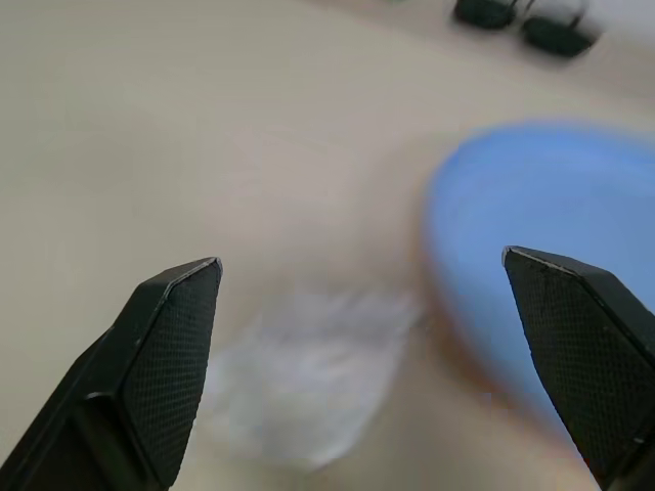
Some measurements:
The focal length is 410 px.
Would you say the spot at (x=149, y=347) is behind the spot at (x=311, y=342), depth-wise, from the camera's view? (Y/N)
N
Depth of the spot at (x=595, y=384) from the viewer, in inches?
2.7 inches
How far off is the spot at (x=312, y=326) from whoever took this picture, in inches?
6.1 inches
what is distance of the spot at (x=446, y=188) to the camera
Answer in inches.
7.8 inches
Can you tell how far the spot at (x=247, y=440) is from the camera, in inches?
5.0 inches
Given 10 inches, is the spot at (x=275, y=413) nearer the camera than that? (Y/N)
Y
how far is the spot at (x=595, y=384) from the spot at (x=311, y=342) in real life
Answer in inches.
3.8 inches
